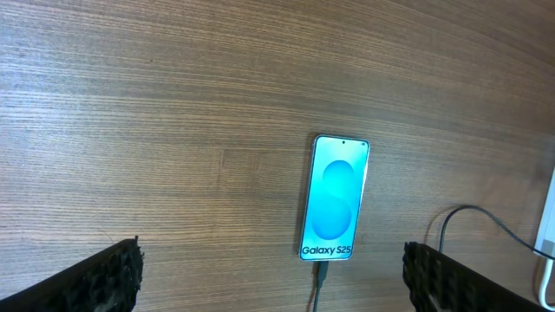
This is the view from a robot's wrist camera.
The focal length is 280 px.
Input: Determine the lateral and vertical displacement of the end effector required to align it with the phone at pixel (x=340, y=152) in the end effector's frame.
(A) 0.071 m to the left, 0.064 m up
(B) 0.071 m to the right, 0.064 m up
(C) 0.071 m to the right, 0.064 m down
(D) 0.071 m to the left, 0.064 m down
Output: C
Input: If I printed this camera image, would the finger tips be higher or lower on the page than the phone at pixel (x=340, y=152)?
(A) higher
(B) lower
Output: B
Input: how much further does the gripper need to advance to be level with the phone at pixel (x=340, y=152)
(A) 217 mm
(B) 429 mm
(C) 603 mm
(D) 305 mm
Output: A
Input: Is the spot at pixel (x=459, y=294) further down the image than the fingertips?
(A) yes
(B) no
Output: A
